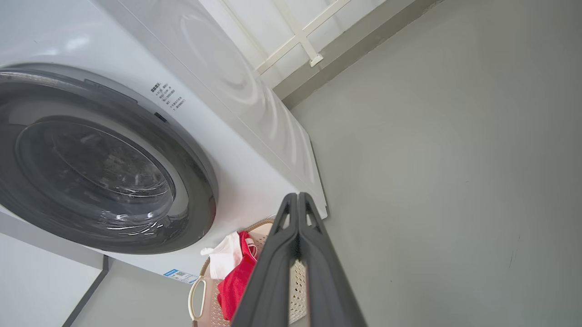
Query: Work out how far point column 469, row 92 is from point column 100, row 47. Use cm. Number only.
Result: 79.1
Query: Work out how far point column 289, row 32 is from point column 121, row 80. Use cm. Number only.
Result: 99.7
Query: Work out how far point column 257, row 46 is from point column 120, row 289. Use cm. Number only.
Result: 157.4
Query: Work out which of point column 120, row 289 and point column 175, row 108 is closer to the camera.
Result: point column 175, row 108
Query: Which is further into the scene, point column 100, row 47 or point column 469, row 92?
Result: point column 469, row 92
